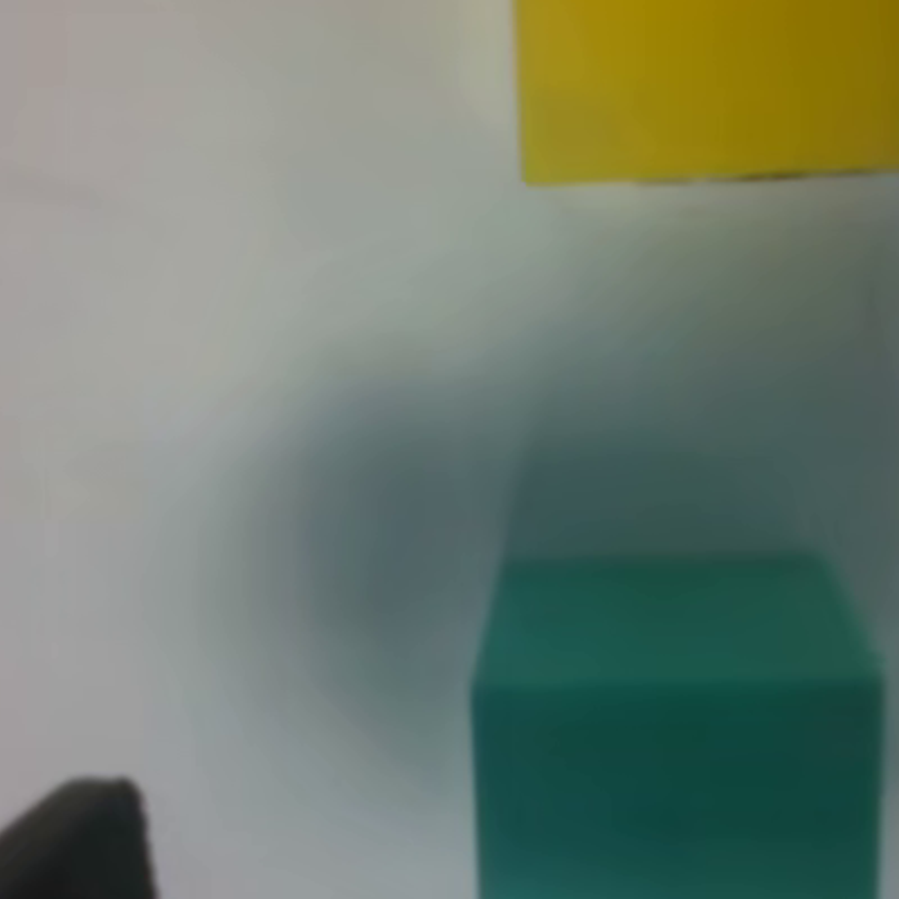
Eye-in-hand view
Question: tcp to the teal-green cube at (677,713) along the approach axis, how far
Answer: The remaining forward travel before the fingers are even with the teal-green cube at (677,713) is 1.3 centimetres.

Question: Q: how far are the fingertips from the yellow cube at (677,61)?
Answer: Measured at the fingertips, my distance to the yellow cube at (677,61) is 6.6 centimetres.

